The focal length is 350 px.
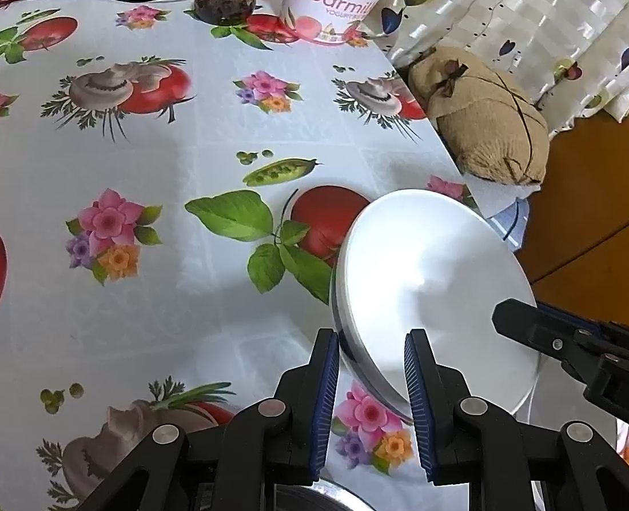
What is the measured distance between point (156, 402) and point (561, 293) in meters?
0.98

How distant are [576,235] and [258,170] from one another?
0.86m

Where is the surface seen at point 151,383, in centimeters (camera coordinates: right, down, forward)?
(-8.0, 6.0, 14.7)

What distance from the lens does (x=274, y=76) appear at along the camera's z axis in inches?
10.92

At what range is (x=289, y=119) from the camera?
257mm

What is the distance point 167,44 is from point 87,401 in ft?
0.93

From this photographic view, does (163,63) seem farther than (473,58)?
No

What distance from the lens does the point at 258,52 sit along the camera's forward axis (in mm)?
288

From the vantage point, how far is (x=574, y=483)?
0.04 metres

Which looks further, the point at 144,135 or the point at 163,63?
the point at 163,63

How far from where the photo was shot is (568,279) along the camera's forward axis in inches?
29.94

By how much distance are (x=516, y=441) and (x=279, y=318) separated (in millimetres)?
140

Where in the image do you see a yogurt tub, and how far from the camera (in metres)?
[334,2], 0.281 metres

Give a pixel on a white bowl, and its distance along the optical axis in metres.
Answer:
[428, 291], 0.179 metres

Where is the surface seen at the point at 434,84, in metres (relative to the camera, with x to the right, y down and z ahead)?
(0.189, -0.281, 0.504)

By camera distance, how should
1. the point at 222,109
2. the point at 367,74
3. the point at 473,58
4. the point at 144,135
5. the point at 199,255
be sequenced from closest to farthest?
the point at 199,255, the point at 144,135, the point at 222,109, the point at 367,74, the point at 473,58

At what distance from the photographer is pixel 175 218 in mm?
190

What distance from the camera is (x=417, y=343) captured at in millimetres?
105

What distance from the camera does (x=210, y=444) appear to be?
73 millimetres
